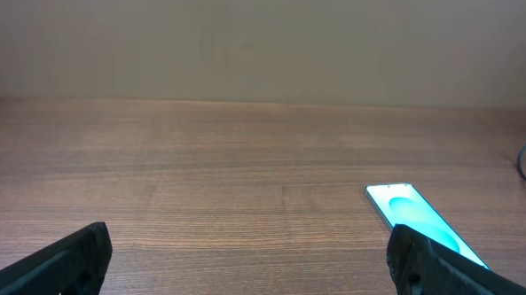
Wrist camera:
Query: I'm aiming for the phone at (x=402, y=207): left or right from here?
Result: right
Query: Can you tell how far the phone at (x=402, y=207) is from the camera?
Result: approximately 35.2 centimetres
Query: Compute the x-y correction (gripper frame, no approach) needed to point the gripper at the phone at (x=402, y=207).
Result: 18.2 centimetres to the right, 16.1 centimetres down
